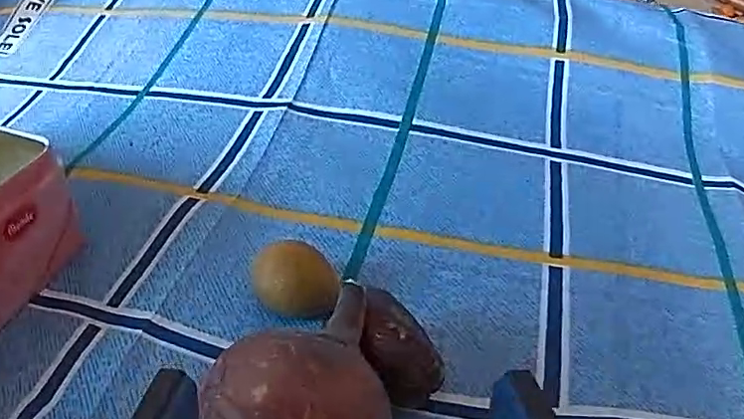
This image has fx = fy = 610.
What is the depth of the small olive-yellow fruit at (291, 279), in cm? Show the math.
True size ≈ 3.0 cm
Edges: (251, 279), (340, 279)
Size in pixels = 340 - 251 = 89 px
Distance from the camera = focal length * true size / size in pixels = 610 * 3.0 / 89 = 20.6 cm
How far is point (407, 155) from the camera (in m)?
0.291
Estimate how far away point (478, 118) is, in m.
0.310
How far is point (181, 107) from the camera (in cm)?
32.7
